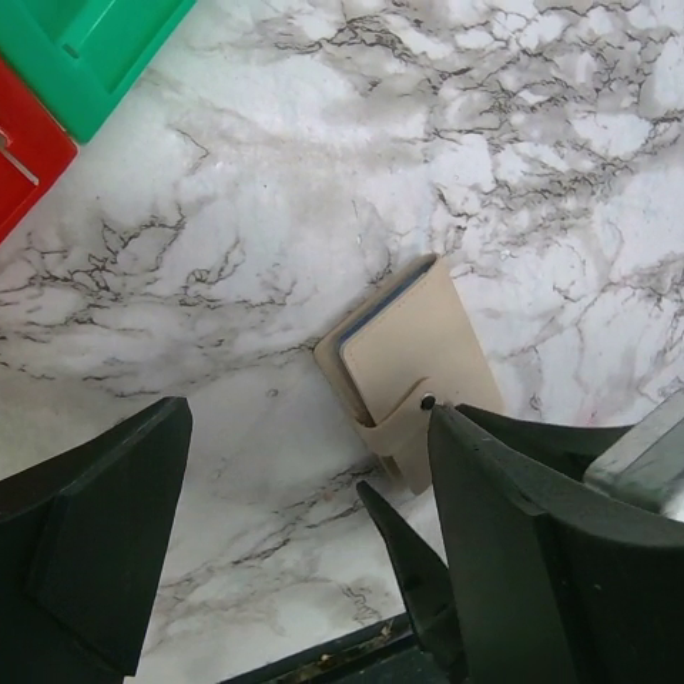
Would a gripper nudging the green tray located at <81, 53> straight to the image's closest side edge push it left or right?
Left.
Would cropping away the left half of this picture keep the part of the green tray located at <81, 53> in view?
No.
